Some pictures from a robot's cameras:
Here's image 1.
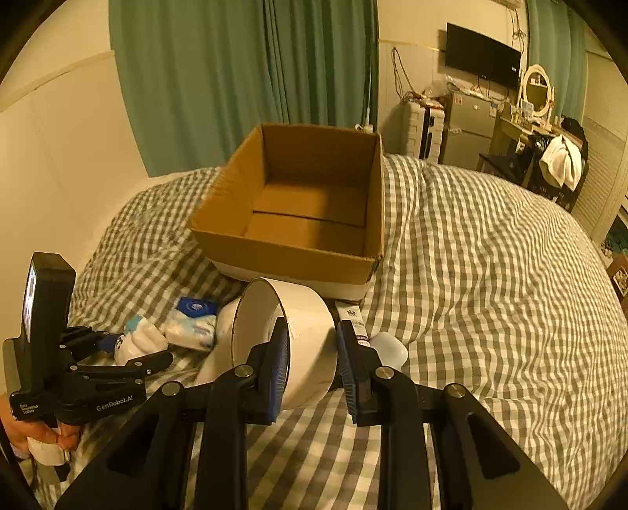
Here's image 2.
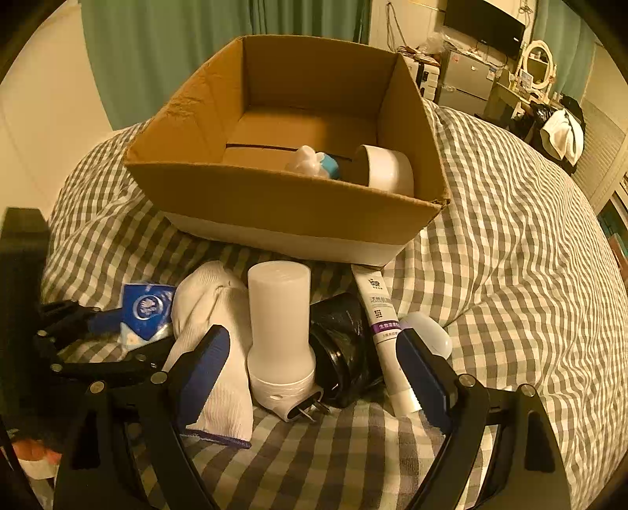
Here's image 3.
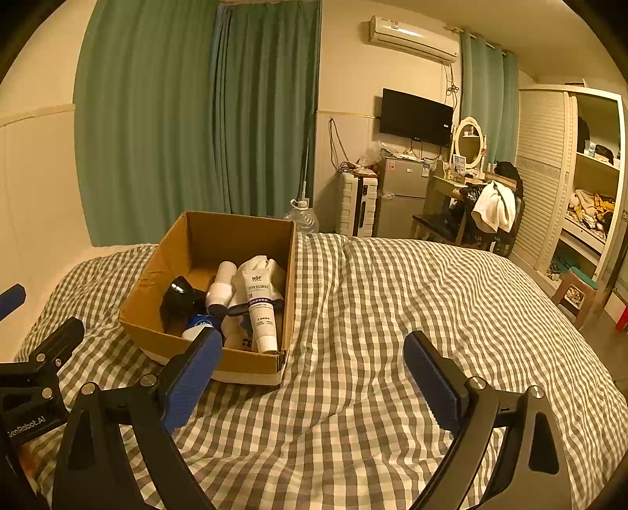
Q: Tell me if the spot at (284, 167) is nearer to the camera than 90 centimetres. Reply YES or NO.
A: NO
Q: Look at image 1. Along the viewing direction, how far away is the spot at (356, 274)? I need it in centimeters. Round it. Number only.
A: 21
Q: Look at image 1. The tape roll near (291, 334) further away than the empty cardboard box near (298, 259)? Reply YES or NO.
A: NO
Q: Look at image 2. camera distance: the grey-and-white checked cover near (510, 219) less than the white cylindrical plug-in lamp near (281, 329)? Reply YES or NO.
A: NO
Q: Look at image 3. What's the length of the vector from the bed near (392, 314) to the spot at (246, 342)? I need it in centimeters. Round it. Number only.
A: 22
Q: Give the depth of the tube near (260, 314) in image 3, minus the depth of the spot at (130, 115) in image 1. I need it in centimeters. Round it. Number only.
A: -34
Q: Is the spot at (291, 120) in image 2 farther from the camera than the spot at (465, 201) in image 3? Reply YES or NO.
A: NO
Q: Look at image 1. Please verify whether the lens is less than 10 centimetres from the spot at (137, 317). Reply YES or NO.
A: NO
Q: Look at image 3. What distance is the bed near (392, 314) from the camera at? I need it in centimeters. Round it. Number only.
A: 36
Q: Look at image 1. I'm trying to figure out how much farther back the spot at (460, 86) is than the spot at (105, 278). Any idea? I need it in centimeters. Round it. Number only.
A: 94
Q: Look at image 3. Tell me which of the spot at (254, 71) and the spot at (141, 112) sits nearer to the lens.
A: spot at (141, 112)
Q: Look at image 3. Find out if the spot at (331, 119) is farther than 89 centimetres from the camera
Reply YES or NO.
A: YES
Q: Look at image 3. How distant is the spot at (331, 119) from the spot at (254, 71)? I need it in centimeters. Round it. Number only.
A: 88
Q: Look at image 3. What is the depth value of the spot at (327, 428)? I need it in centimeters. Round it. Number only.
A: 22
